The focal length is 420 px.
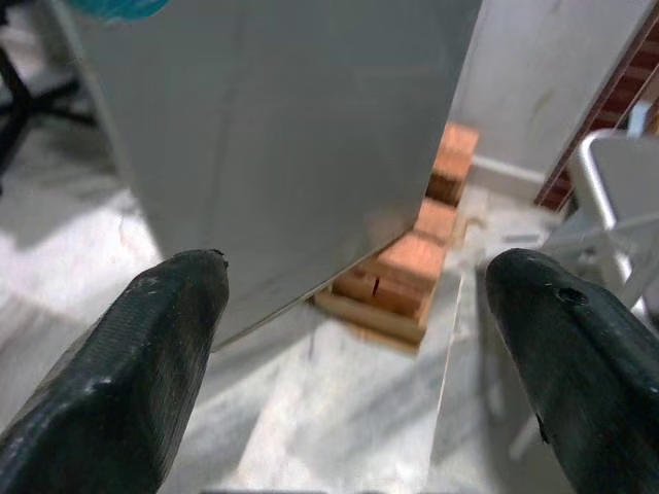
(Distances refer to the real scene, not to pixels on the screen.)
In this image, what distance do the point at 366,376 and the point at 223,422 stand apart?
0.280m

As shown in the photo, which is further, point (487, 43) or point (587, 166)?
point (487, 43)

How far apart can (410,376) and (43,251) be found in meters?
0.884

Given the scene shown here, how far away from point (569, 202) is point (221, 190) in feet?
3.371

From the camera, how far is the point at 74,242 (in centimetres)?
100.3

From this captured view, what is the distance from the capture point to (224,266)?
4.13 inches

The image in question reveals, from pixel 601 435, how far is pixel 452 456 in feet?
2.574

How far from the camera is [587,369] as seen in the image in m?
0.065

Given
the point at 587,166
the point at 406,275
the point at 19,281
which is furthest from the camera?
the point at 19,281

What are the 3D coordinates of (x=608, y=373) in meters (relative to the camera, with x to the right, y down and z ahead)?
(0.041, 0.019, 0.061)

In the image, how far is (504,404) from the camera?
80.6cm

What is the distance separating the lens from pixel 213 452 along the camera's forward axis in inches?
28.89

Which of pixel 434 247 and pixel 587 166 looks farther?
pixel 434 247

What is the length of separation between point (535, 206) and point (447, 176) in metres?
0.376

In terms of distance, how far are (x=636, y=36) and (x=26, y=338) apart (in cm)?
135.0

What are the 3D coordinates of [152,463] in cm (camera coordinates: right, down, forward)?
(-2.8, 3.4, 6.6)

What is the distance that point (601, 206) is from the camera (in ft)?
1.926

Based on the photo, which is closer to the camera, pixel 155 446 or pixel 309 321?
pixel 155 446

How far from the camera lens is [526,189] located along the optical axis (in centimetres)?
110.8

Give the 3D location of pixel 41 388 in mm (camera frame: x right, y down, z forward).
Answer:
(-38, 19, 55)

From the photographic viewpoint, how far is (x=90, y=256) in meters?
0.978

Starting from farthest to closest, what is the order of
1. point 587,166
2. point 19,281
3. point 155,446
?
point 19,281
point 587,166
point 155,446

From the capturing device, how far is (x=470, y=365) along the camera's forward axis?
849 mm
